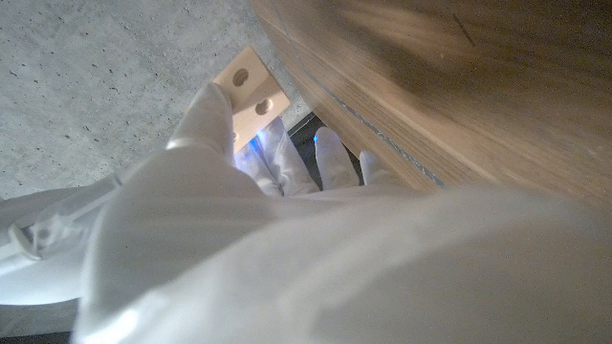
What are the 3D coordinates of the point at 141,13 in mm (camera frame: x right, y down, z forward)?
(-378, -353, 504)

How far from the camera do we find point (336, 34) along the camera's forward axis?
262mm

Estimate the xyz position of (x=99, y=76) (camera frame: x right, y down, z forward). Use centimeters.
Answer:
(-51.0, -23.3, 54.2)

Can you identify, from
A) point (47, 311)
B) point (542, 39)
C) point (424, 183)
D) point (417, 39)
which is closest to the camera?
point (542, 39)

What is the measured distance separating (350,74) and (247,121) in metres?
0.216

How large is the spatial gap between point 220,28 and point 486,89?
2.141ft

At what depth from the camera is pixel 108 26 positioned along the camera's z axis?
0.493 m

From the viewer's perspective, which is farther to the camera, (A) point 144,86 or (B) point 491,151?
(A) point 144,86

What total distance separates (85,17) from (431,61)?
693 mm

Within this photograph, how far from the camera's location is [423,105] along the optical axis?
20.3cm

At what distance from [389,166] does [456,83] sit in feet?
0.895

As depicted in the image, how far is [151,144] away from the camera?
0.702m

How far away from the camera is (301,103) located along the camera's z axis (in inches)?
34.13

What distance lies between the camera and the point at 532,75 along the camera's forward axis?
0.110m

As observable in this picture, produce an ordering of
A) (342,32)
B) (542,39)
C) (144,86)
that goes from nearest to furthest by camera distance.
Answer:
(542,39) → (342,32) → (144,86)

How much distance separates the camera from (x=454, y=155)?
211 millimetres

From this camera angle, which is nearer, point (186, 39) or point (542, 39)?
point (542, 39)

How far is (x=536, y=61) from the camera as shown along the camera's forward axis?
10.4cm

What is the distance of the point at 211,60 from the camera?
0.629 m

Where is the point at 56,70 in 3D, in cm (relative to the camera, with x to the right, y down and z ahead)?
(-57.2, -23.0, 50.2)

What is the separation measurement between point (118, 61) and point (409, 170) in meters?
0.712

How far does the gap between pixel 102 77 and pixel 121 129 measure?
0.458ft

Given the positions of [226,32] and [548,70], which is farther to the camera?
[226,32]
